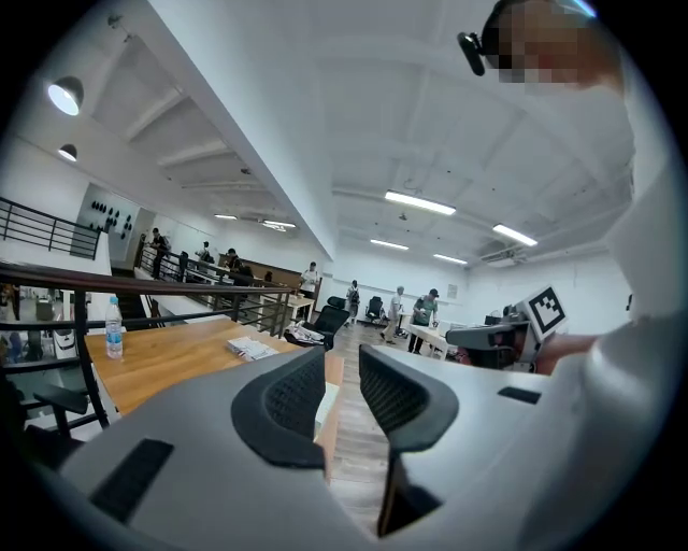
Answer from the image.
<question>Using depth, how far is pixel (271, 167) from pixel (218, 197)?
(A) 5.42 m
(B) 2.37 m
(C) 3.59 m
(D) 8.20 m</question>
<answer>A</answer>
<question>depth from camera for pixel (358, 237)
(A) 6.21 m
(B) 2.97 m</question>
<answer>A</answer>
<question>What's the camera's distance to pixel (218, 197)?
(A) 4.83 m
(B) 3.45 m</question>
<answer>A</answer>
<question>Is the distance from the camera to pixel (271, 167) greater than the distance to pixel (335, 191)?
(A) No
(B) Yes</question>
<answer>A</answer>
